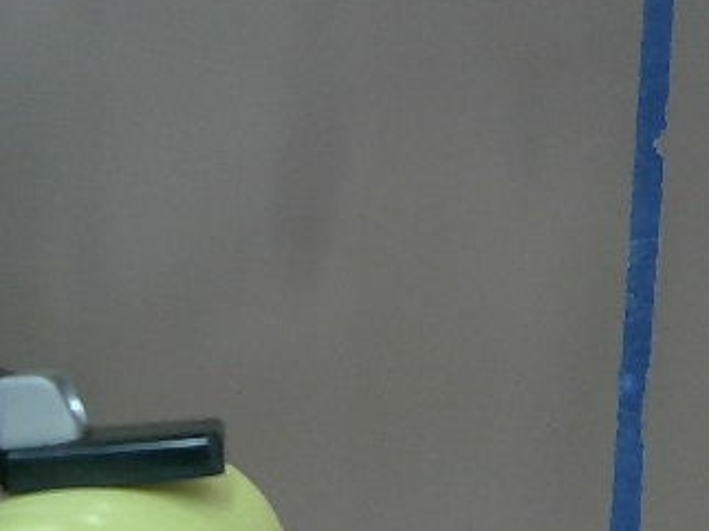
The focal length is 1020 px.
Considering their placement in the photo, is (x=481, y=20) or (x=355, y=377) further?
(x=355, y=377)

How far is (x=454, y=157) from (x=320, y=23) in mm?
78

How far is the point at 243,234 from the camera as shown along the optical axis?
419 mm

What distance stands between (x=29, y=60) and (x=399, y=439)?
0.244m

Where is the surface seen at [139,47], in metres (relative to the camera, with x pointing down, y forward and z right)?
(-0.096, 0.436, -0.094)

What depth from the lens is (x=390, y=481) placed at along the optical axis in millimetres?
398

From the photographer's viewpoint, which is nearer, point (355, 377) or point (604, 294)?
point (604, 294)

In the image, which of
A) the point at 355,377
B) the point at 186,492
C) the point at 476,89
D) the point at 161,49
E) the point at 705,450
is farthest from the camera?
the point at 161,49

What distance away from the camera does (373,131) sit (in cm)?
39.2

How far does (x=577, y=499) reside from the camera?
0.368 m

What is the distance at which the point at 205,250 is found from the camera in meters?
0.428

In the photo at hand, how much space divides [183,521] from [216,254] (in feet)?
0.828

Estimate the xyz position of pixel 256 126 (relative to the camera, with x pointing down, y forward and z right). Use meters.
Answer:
(-0.057, 0.414, -0.040)

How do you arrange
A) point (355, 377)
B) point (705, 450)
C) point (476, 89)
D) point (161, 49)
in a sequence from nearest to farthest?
point (705, 450)
point (476, 89)
point (355, 377)
point (161, 49)

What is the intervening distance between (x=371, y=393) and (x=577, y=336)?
3.28 inches

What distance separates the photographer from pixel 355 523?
1.330 ft

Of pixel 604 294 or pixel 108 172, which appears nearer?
pixel 604 294

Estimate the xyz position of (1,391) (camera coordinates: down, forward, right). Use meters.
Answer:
(0.023, 0.182, -0.064)

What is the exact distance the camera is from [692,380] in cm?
35.0

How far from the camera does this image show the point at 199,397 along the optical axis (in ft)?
1.421

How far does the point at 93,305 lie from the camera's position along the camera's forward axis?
455 millimetres

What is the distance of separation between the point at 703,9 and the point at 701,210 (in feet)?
0.218
